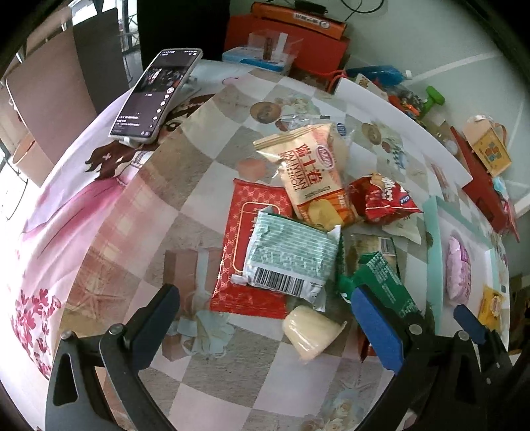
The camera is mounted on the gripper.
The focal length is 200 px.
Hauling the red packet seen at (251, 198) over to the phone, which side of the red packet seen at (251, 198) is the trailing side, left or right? Right.
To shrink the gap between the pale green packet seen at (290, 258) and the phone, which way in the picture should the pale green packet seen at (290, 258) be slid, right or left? Left.
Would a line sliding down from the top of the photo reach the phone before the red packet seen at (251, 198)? Yes.
